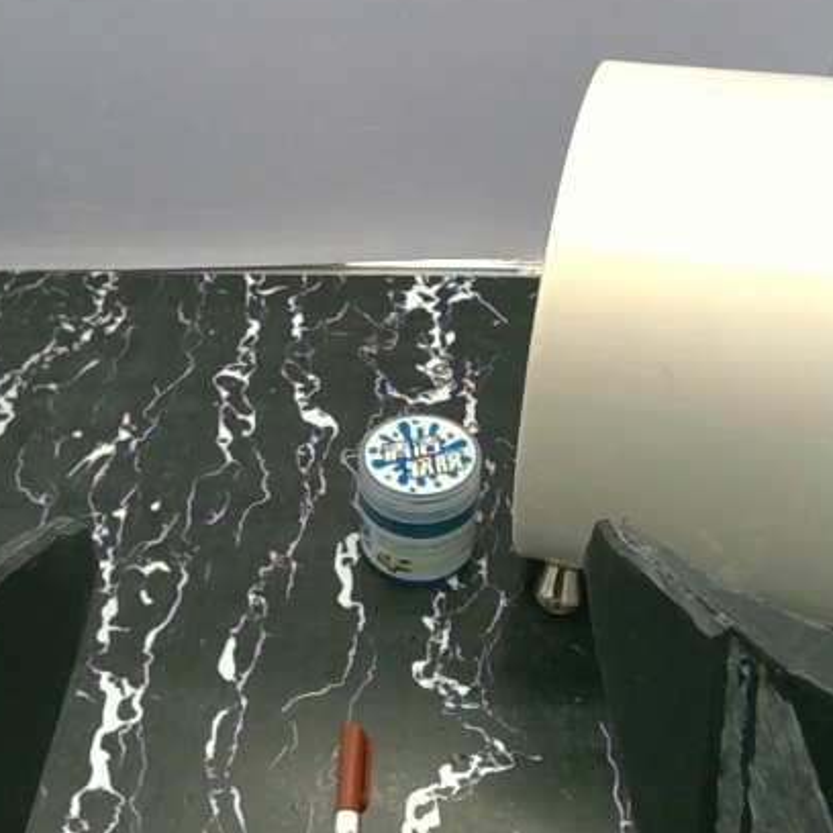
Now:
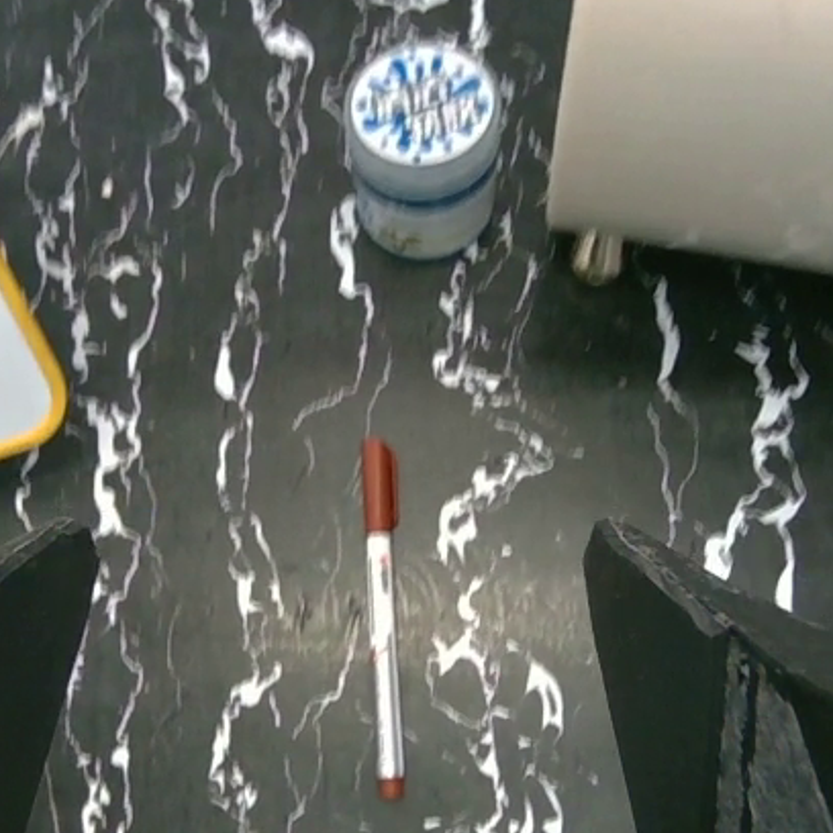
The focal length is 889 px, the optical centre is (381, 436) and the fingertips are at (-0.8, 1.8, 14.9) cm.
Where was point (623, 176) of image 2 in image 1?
[575, 500]
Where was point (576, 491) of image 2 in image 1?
[534, 790]
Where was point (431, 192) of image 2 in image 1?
[422, 517]
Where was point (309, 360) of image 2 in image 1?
[304, 655]
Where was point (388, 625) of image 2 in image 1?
out of view
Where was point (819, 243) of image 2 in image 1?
[750, 577]
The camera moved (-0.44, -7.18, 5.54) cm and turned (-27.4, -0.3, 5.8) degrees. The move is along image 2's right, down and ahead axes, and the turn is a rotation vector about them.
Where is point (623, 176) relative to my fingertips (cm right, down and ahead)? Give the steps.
In image 1: (575, 500)
Lens distortion: small
Corrected for the turn = (575, 500) rotated by (27.4, 0.3, -5.8) degrees = (581, 31)
Shift in y = 31 − 176 = -145 px
Pixels from centre = 31 − 436 = -405 px
Depth = (focal length × move down − pixels from centre × move ahead) ÷ shift = (889 × (-7.18) − (-405) × 5.54) ÷ (-145) = (-6383.02 − (-2243.7)) ÷ (-145) = -4139.32 ÷ (-145) = 28.5 cm
Right of the camera = (x − centre x) × depth ÷ focal length = (623 − 381) × 28.5 ÷ 889 = 7.8 cm
Down from the camera = (y − centre y) × depth ÷ focal length = (176 − 436) × 28.5 ÷ 889 = -8.3 cm
Offset = (right, down, depth) − fingertips = (7.8, -8.3, 28.5) − (-0.8, 1.8, 14.9) = (8.6, -10.1, 13.6) cm
Between the fingers? no
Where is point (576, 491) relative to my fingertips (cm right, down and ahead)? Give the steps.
In image 1: (534, 790)
Lens distortion: small
Corrected for the turn = (534, 790) rotated by (27.4, 0.3, -5.8) degrees = (541, 332)
Shift in y = 332 − 491 = -159 px
Pixels from centre = 332 − 436 = -104 px
Depth = (focal length × move down − pixels from centre × move ahead) ÷ shift = (889 × (-7.18) − (-104) × 5.54) ÷ (-159) = (-6383.02 − (-576.16)) ÷ (-159) = -5806.86 ÷ (-159) = 36.5 cm
Right of the camera = (x − centre x) × depth ÷ focal length = (576 − 381) × 36.5 ÷ 889 = 8.0 cm
Down from the camera = (y − centre y) × depth ÷ focal length = (491 − 436) × 36.5 ÷ 889 = 2.3 cm
Offset = (right, down, depth) − fingertips = (8.0, 2.3, 36.5) − (-0.8, 1.8, 14.9) = (8.8, 0.5, 21.6) cm
Between the fingers? no
